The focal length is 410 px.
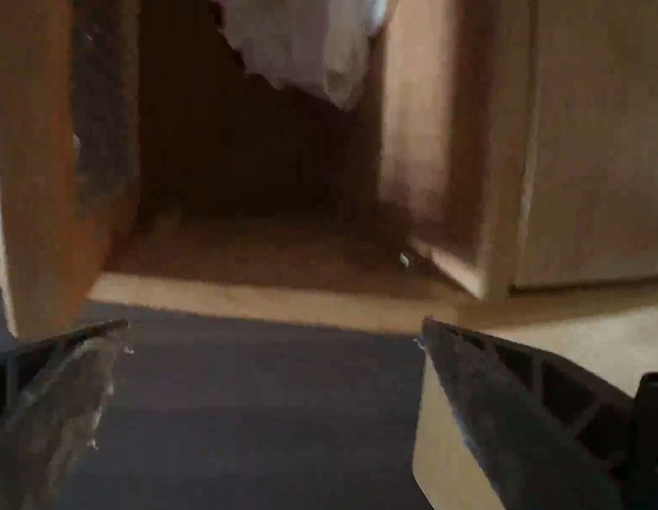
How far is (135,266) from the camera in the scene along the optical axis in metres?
0.177

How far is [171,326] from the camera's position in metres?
0.995

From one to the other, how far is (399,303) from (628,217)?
4.32 inches

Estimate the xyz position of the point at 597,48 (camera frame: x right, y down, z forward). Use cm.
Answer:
(10.8, -7.9, 14.9)

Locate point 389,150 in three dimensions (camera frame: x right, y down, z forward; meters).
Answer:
(0.036, -0.059, 0.236)

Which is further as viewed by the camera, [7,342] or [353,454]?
[353,454]

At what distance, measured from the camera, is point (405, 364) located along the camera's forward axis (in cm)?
117.3

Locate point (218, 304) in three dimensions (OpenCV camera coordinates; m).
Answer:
(-0.044, 0.021, 0.164)

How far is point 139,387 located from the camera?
1.015 meters

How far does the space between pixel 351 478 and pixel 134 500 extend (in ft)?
2.072

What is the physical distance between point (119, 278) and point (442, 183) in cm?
14.8

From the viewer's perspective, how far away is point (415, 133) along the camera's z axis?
0.206 m

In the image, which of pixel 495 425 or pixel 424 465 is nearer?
pixel 495 425

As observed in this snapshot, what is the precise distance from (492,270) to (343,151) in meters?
0.178

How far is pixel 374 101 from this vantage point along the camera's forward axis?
0.250 metres

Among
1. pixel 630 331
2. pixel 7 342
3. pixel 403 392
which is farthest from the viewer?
pixel 403 392

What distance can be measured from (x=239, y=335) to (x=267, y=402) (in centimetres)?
20.9

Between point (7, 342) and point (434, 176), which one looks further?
point (7, 342)

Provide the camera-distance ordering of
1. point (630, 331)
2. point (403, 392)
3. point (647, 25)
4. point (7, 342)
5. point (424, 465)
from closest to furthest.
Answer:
point (647, 25), point (630, 331), point (424, 465), point (7, 342), point (403, 392)

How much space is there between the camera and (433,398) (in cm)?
52.3

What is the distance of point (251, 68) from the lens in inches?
10.84

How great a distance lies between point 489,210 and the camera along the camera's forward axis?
0.520 feet

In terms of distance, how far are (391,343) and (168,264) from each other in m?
1.017
